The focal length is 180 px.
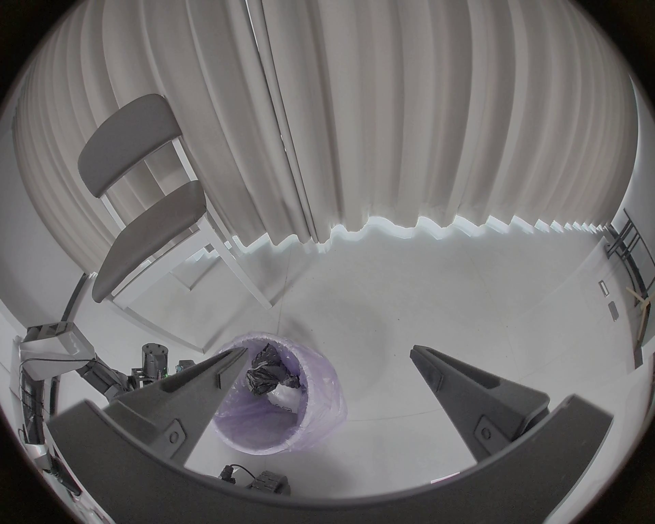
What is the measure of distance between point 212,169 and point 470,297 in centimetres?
108.9

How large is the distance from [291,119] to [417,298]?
0.692 metres

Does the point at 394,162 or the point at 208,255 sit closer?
the point at 394,162

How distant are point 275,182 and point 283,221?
0.194 m

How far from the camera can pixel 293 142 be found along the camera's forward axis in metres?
0.451

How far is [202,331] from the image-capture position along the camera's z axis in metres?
0.621

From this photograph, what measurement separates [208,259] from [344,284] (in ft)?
2.602

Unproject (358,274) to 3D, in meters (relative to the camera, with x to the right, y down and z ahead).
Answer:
(0.125, 0.040, 0.687)

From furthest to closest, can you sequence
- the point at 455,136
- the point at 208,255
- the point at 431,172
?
1. the point at 208,255
2. the point at 431,172
3. the point at 455,136

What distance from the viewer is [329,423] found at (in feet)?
0.882

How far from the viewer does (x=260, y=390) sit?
1.028ft

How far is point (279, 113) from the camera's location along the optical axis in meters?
0.385

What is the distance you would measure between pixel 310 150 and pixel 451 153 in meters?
0.475

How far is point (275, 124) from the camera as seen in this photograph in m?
0.420

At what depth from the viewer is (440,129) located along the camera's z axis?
0.401m

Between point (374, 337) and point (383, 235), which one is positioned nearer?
point (374, 337)

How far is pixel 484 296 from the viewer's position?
0.519 m

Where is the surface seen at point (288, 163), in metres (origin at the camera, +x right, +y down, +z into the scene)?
(-0.126, -0.328, 0.523)

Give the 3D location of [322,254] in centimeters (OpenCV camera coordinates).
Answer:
(-2.1, -4.1, 78.3)

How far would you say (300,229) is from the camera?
29.27 inches

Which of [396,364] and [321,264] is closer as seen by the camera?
[396,364]

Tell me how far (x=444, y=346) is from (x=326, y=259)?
55.2cm

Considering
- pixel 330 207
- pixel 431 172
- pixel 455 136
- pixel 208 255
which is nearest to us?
pixel 455 136
